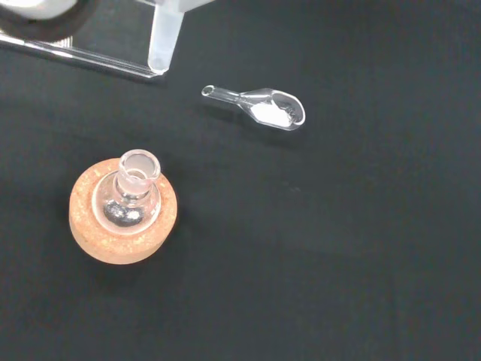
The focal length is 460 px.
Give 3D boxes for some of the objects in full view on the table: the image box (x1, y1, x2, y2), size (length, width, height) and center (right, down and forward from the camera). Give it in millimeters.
- glass weighing funnel: [201, 85, 305, 131], [102, 30, 20], [15, -75, 453] mm

